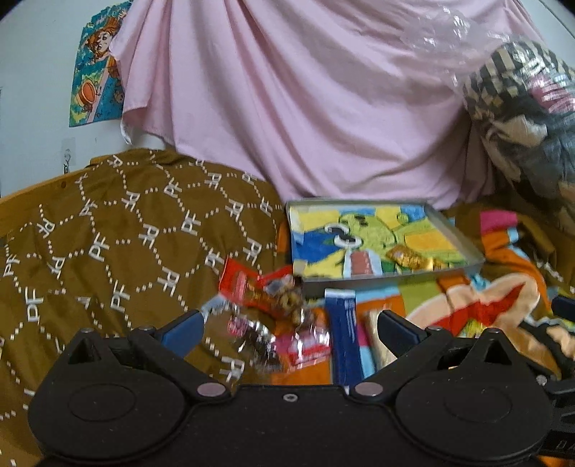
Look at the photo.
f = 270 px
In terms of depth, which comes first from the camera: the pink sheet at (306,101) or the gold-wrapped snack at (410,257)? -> The gold-wrapped snack.
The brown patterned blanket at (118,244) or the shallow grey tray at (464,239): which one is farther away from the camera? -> The shallow grey tray.
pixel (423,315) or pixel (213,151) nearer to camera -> Pixel (423,315).
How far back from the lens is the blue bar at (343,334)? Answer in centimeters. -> 32.1 centimetres.
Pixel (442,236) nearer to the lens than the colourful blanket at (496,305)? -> No.
